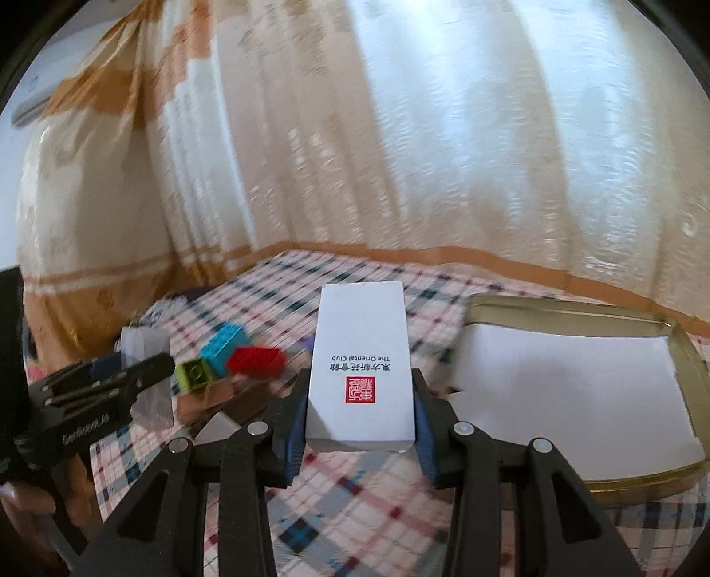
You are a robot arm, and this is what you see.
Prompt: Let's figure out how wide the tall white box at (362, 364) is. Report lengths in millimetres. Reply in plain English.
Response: From the image, the width of the tall white box at (362, 364) is estimated at 40 mm.

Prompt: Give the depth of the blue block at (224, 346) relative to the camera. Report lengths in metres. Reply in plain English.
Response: Along the camera's viewing axis, the blue block at (224, 346) is 0.288 m out.

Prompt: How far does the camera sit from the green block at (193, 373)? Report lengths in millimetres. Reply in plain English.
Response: Relative to the camera, the green block at (193, 373) sits at a depth of 257 mm.

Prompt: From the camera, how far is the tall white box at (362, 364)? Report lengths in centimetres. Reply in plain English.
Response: The tall white box at (362, 364) sits 10.6 cm from the camera.

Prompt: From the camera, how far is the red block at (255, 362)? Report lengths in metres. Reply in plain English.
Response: The distance from the camera to the red block at (255, 362) is 0.282 m.

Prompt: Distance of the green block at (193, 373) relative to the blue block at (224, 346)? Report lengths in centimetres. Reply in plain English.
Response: A straight line from the blue block at (224, 346) to the green block at (193, 373) would be 5.0 cm long.

